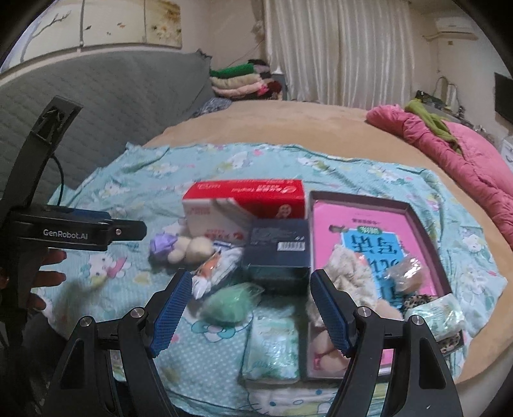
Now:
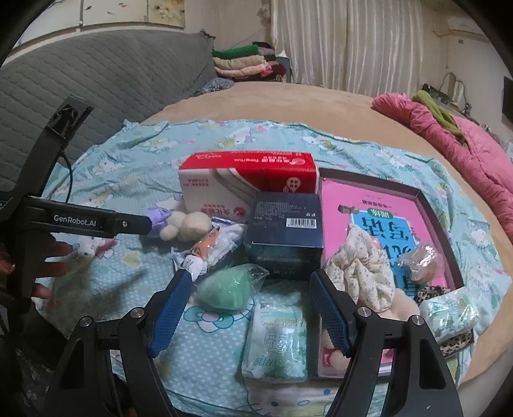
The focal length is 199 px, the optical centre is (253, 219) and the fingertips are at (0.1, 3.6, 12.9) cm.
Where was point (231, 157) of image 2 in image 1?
[228, 187]
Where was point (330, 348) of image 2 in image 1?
[320, 353]
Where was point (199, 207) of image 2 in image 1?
[202, 232]
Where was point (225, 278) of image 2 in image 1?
[227, 295]
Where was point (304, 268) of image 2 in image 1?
[295, 284]
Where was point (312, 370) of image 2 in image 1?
[304, 372]
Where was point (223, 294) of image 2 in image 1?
[225, 308]
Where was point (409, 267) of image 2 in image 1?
[394, 279]
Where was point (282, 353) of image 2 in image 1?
[276, 357]
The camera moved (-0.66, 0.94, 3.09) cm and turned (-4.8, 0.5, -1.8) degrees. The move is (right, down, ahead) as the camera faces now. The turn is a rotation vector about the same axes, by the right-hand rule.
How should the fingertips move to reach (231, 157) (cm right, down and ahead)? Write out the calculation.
In image 1: (228, 187)
Lens distortion: too large to triangulate
Estimated depth ≈ 25.3 cm
Right of the camera ≈ -2.9 cm
Down from the camera ≈ -8.3 cm
From the fingertips = (right, down, depth) - fingertips = (-2.9, -8.3, 25.3) - (0.1, 3.6, 12.9) = (-3.0, -11.9, 12.4) cm
Between the fingers? no
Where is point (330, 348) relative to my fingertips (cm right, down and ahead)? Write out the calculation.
In image 1: (320, 353)
Lens distortion: too large to triangulate
Estimated depth ≈ 13.9 cm
Right of the camera ≈ 6.8 cm
Down from the camera ≈ 11.4 cm
From the fingertips = (right, down, depth) - fingertips = (6.8, 11.4, 13.9) - (0.1, 3.6, 12.9) = (6.7, 7.8, 1.0) cm
Between the fingers? no
